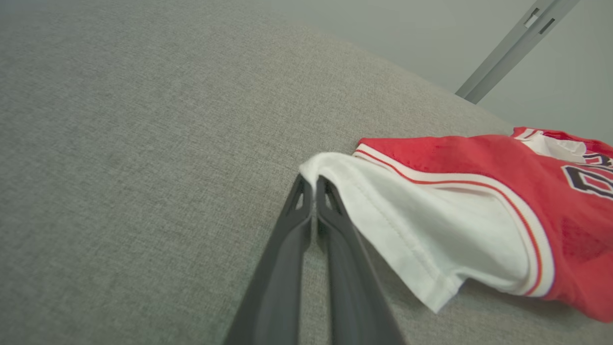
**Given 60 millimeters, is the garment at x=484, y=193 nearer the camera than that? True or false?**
false

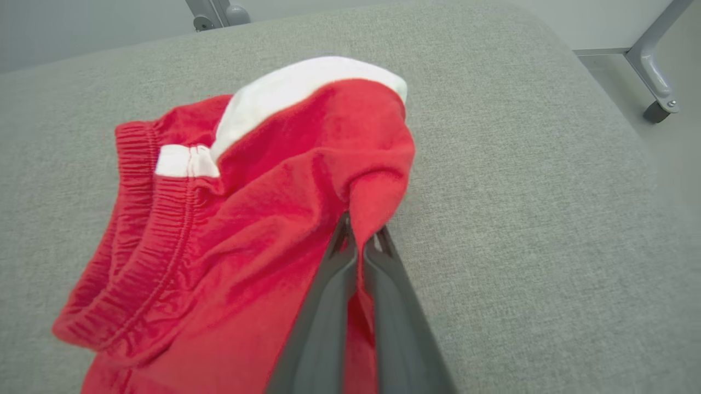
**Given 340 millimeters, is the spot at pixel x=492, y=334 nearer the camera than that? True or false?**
true

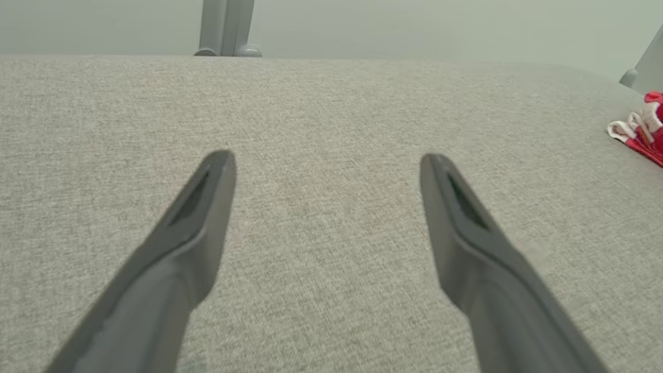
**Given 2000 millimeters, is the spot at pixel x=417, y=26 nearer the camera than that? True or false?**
true

